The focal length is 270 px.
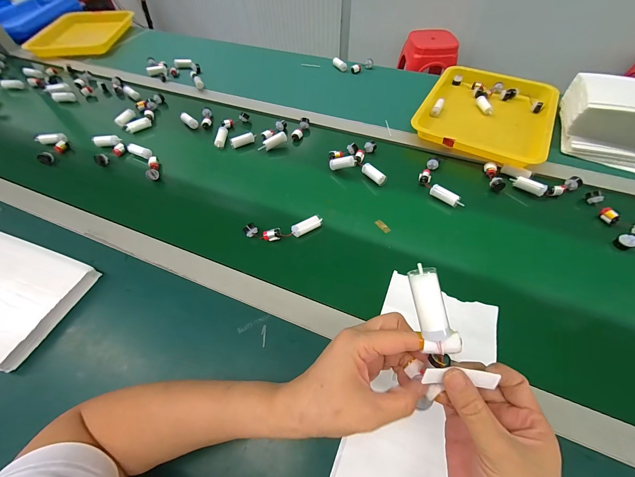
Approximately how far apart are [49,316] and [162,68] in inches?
28.68

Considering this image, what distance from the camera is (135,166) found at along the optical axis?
60.8 centimetres

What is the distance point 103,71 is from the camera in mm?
787

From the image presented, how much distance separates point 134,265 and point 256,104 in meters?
0.473

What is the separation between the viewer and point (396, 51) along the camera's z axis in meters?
1.993

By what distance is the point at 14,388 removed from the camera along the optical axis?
1.116ft

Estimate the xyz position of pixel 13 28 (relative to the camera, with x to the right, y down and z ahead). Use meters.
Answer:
(-1.048, -0.725, 0.929)

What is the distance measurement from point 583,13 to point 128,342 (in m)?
2.788

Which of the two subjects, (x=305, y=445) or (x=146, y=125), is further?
(x=146, y=125)

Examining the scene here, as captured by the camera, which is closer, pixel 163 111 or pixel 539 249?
pixel 539 249

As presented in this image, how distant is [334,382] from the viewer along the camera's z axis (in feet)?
0.667

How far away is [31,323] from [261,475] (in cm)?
36.3

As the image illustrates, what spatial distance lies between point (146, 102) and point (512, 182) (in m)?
0.866

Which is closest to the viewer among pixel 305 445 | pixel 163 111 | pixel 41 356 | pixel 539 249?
pixel 305 445

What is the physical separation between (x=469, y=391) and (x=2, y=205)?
792 millimetres

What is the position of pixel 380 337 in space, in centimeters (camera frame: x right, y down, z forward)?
(5.0, 7.8, 21.3)

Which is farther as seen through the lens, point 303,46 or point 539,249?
point 303,46

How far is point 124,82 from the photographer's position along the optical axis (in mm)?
750

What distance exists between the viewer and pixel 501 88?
66.7cm

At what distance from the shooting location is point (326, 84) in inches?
33.64

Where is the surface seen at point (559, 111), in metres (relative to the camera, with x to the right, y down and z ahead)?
(0.552, -0.288, 0.614)

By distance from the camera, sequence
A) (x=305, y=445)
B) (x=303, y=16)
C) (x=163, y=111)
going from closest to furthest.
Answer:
1. (x=305, y=445)
2. (x=163, y=111)
3. (x=303, y=16)

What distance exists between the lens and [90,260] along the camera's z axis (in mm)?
434
